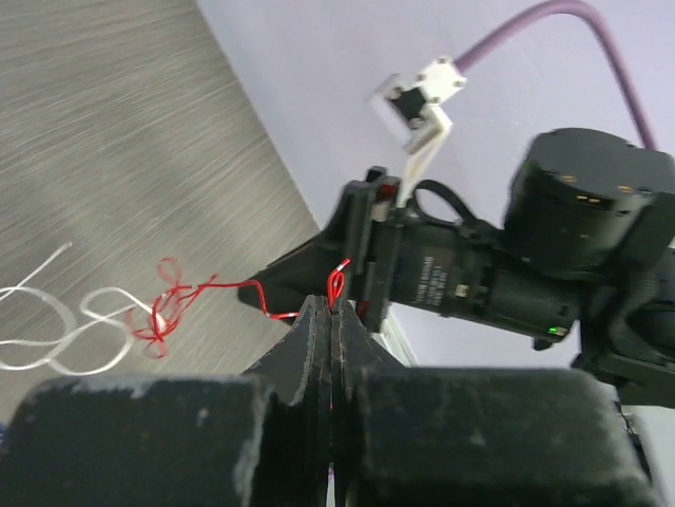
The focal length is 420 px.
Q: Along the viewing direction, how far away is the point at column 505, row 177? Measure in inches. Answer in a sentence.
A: The depth is 22.3 in.
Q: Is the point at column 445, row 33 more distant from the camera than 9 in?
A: Yes
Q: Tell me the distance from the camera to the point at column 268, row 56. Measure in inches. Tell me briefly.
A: Maybe 23.3 in.
